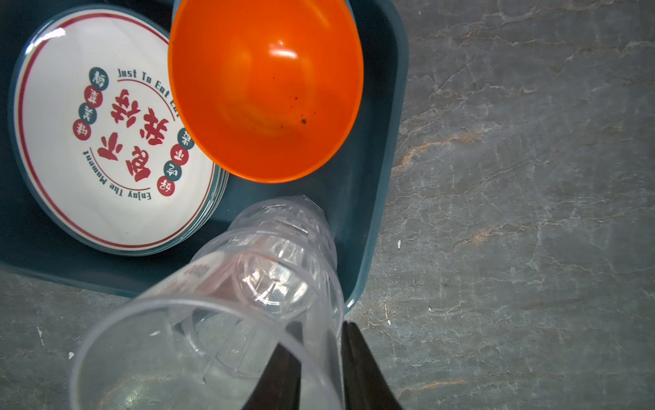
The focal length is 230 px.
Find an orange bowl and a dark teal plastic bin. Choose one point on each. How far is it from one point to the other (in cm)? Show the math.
Orange bowl: pixel (267, 62), depth ≈ 15.2 cm
Dark teal plastic bin: pixel (346, 187), depth ≈ 23.8 cm
Offset across the image ≈ 9.5 cm
Depth offset = 23.8 - 15.2 = 8.6 cm
Straight-line distance = √(offset across the image² + depth offset²) = √(9.5² + 8.6²) = 12.8 cm
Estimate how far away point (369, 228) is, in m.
0.177
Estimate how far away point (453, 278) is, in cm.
25.7
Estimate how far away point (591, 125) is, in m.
0.225
